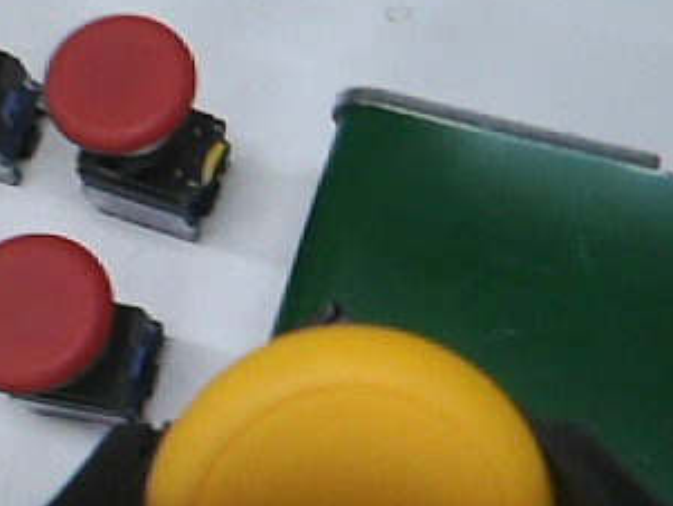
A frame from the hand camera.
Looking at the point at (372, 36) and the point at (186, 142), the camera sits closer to the point at (186, 142).
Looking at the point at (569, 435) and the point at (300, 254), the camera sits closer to the point at (569, 435).
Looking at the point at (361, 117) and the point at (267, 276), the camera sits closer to the point at (361, 117).
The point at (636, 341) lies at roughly 251 millimeters from the camera.
